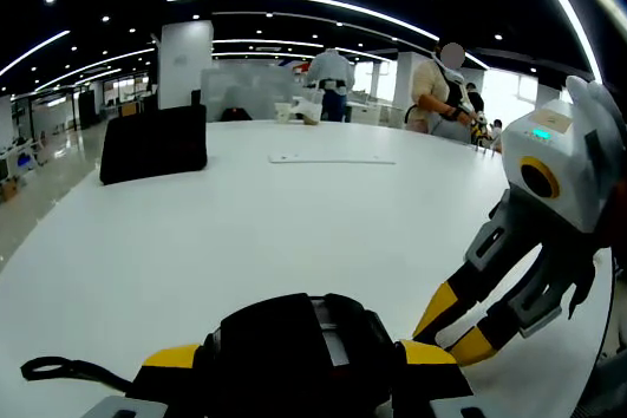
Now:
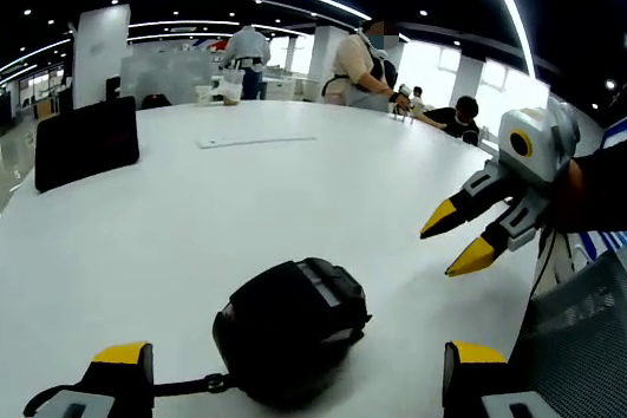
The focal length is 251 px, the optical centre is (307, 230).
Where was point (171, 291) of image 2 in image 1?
[199, 299]
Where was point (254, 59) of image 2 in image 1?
[338, 82]
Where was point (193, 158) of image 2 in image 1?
[260, 172]
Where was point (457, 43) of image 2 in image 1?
[533, 70]
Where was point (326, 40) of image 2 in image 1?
[409, 67]
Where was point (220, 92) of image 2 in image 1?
[299, 111]
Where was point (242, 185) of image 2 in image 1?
[305, 203]
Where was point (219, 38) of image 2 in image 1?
[304, 60]
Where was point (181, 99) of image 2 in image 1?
[263, 115]
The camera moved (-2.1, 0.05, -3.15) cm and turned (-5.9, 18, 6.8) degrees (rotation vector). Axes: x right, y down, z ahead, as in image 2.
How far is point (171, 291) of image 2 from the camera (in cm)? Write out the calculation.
In image 1: (199, 299)
Lens distortion: too large to triangulate
Depth by eye ≈ 19.2 cm
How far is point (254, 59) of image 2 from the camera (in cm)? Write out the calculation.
In image 1: (338, 82)
Lens distortion: too large to triangulate
Depth by eye ≈ 204.5 cm
